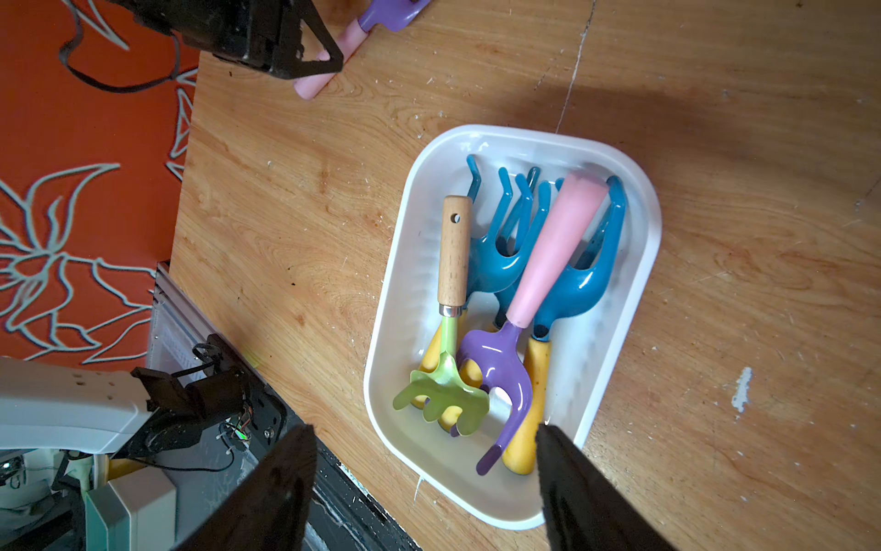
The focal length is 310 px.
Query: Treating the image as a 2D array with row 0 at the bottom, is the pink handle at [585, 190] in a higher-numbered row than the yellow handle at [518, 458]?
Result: yes
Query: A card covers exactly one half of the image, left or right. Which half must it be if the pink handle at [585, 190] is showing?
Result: left
